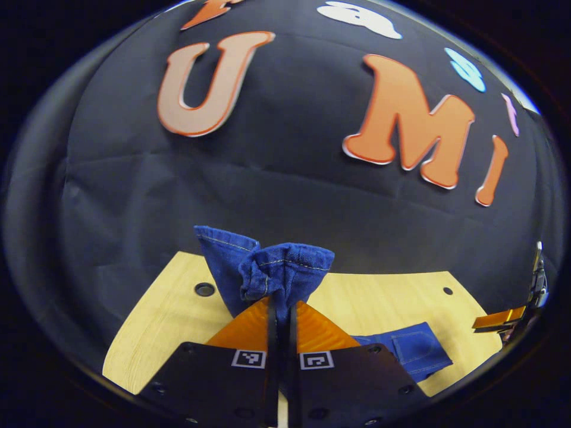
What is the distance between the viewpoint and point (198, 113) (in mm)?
315

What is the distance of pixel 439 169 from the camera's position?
12.96 inches

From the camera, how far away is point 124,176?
35.8cm

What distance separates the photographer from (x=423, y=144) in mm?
306

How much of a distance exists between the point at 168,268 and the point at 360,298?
60.3cm

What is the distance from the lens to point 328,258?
5.13 inches

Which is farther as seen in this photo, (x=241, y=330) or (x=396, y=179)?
(x=396, y=179)

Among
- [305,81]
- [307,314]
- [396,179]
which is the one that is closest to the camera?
[307,314]

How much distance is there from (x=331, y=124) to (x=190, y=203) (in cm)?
39.2

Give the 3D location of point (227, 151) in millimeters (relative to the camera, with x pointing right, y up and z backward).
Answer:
(-125, 155, -379)

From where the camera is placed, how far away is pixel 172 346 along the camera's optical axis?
23.6 cm

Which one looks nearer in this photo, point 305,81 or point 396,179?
point 305,81

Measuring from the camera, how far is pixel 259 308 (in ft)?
0.390

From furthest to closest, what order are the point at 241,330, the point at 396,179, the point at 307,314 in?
the point at 396,179
the point at 307,314
the point at 241,330

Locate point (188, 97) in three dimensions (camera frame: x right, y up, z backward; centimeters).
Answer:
(-20.3, 28.2, -29.2)

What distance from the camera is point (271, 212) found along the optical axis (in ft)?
1.503

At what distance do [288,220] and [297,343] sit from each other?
394 mm

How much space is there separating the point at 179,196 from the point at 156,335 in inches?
15.22

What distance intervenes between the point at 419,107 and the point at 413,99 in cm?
2.5

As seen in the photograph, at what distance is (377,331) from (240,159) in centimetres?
59.1

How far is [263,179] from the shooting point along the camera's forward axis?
0.410 meters

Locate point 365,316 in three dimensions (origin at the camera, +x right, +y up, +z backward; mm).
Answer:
(226, -324, -427)

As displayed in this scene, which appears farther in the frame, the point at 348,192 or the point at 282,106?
the point at 348,192
